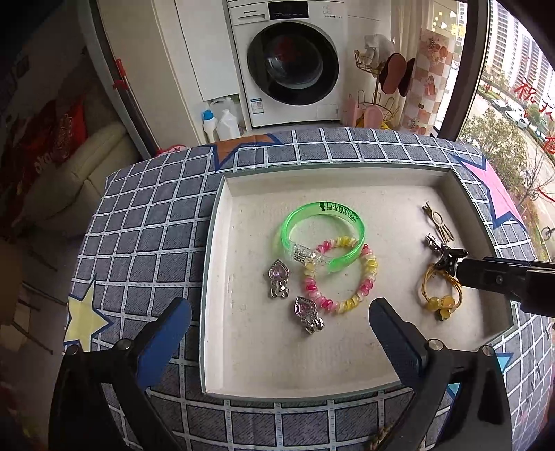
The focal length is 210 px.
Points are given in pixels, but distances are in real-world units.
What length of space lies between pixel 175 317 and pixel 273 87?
123.0 centimetres

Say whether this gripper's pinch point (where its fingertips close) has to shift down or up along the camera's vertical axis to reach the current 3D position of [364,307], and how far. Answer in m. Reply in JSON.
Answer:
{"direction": "down", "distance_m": 0.025}

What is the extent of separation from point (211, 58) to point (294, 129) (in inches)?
26.92

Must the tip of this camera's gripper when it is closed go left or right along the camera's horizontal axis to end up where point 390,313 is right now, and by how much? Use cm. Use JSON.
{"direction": "right", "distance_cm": 5.2}

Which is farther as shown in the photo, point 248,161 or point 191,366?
point 248,161

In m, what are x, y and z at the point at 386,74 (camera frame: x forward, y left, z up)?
(0.708, -0.513, 0.778)

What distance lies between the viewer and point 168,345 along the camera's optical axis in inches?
3.02

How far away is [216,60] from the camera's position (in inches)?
32.86

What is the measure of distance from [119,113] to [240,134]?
0.763m

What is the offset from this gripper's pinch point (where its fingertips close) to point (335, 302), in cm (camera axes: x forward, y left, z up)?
(3.6, -4.6, -1.9)

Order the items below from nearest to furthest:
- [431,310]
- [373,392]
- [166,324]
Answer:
[166,324] < [373,392] < [431,310]

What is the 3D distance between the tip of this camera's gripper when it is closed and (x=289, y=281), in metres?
0.056

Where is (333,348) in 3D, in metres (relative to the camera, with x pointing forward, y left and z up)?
(0.151, -0.043, -0.089)

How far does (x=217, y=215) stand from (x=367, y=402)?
21.8 cm

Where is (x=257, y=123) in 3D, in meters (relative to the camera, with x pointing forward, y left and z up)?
(1.224, 0.141, 0.723)

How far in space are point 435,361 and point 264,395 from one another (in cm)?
13.6

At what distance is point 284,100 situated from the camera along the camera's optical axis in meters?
1.005

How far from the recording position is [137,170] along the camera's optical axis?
308 mm

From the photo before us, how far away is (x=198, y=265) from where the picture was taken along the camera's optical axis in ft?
0.673

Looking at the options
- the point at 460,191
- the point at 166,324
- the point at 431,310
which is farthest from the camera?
the point at 460,191

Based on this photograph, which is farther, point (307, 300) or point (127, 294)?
point (127, 294)

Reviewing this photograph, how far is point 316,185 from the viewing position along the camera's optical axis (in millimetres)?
233

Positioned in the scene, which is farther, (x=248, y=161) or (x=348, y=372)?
(x=248, y=161)

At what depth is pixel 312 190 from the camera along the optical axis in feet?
0.774

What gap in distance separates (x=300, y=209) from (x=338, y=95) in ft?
4.006

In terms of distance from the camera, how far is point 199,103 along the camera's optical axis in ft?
3.266

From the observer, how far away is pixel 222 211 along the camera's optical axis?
0.690ft
